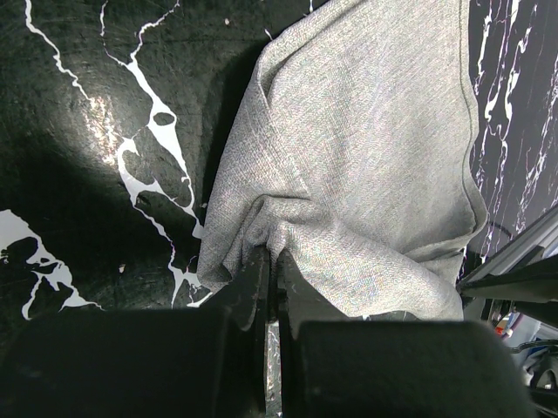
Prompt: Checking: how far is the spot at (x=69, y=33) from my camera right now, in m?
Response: 0.097 m.

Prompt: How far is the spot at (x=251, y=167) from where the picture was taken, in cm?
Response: 13.8 cm.

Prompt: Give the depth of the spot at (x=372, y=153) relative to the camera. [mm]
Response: 195 mm.

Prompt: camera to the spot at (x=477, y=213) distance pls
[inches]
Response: 11.5 in.

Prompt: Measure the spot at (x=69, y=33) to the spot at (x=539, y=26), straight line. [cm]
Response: 38.9 cm.

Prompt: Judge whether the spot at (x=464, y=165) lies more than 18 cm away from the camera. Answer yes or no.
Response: Yes.

